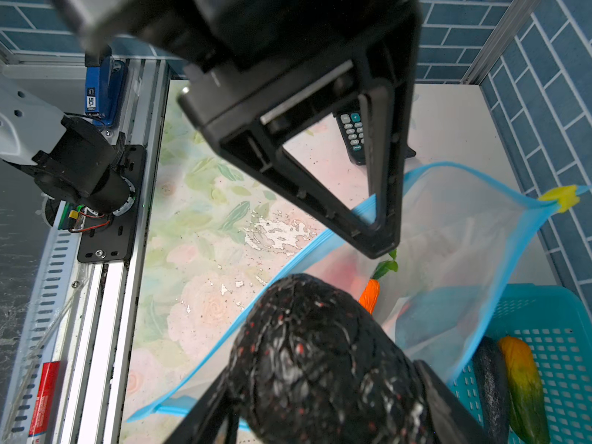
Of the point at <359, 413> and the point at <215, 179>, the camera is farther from the point at <215, 179>.
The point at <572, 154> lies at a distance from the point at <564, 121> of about 60 mm.
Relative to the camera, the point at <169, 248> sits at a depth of 428 mm.
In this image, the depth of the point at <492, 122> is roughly 531 mm.
